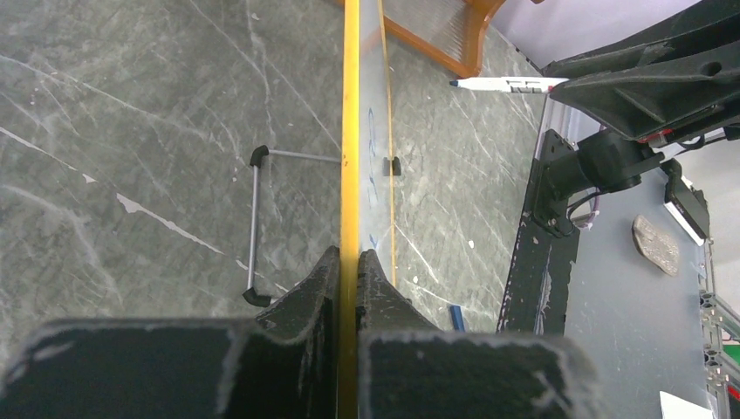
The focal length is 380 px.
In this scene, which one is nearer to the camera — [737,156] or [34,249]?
[34,249]

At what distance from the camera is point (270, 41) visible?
0.438 metres

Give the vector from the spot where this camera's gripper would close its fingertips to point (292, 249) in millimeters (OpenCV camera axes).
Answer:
(-70, 20, 227)

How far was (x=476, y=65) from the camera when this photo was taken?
22.03 inches

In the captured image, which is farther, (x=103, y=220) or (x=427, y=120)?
(x=427, y=120)

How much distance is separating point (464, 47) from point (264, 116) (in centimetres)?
36.8

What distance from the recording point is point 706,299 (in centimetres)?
76.6

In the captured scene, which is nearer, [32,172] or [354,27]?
[354,27]

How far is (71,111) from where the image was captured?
1.040ft

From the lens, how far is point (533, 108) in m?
0.669

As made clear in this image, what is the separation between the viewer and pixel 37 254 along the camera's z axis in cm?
27.9

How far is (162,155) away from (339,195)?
0.178 m

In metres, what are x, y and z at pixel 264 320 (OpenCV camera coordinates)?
(-0.022, 0.023, 0.079)

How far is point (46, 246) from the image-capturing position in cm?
28.3

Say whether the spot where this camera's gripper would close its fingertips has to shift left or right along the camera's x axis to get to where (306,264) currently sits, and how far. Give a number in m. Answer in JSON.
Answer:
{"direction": "left", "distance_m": 0.056}

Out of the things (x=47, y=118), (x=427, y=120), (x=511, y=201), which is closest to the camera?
(x=47, y=118)

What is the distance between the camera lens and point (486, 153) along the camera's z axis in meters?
0.569

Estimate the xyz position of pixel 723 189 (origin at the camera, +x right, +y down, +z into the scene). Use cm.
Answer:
(103.9, -6.5, 109.0)

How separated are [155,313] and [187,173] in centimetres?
12.7

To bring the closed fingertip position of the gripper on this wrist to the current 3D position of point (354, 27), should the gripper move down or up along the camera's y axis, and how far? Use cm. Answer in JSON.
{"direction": "up", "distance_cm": 9.3}

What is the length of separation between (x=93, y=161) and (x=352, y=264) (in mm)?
303

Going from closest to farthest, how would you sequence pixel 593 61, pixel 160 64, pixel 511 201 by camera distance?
pixel 593 61 → pixel 160 64 → pixel 511 201

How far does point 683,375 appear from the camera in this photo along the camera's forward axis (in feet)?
2.147

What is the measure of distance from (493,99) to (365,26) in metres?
0.499

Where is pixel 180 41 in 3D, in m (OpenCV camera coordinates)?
(-0.194, -0.175, 0.383)

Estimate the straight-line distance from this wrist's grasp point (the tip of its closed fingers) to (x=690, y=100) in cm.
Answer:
23.8

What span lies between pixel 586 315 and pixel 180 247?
0.566 metres
